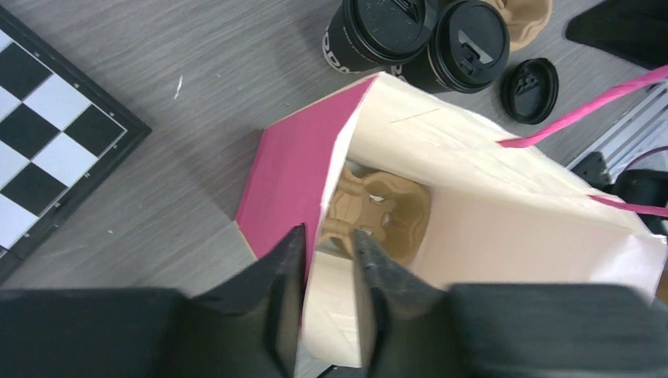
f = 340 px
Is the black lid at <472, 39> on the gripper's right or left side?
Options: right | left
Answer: right
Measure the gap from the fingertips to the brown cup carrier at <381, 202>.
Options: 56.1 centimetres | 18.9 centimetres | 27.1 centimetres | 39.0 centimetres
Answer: 27.1 centimetres
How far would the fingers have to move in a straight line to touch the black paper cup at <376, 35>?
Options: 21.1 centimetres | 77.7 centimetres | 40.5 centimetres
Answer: 21.1 centimetres
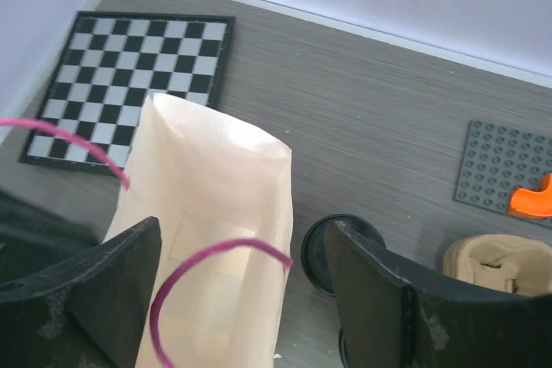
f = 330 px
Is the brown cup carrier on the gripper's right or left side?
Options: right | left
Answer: right
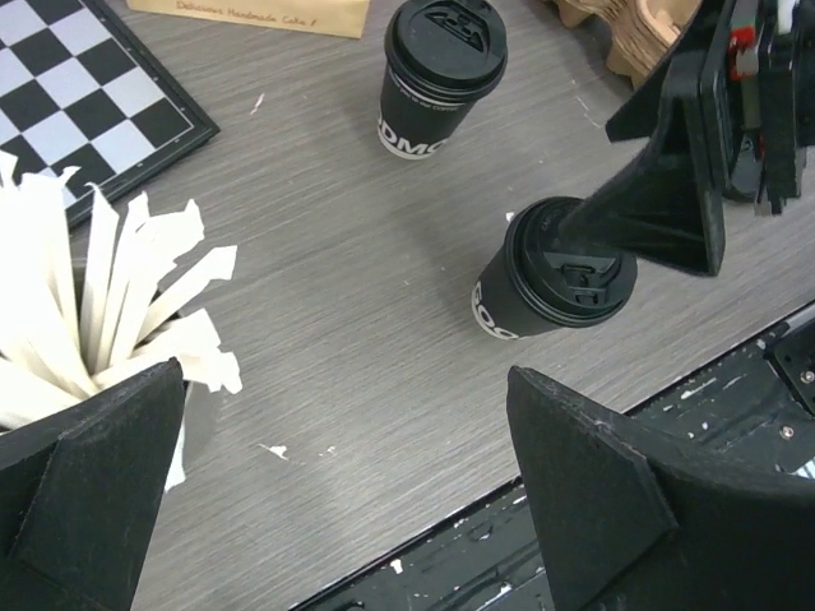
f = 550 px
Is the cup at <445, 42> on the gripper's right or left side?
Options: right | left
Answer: right
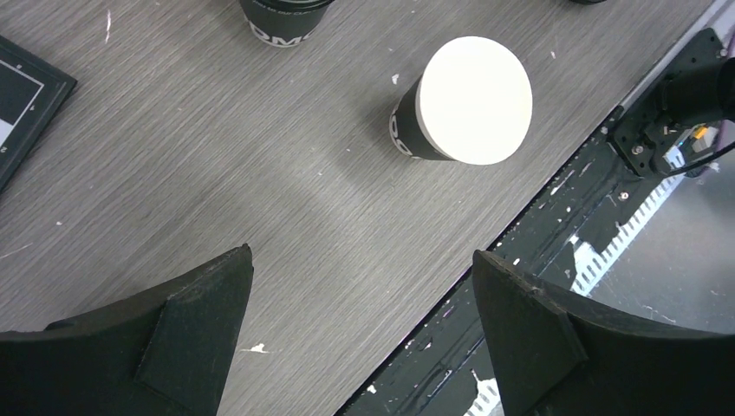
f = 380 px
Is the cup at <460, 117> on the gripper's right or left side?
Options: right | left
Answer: right
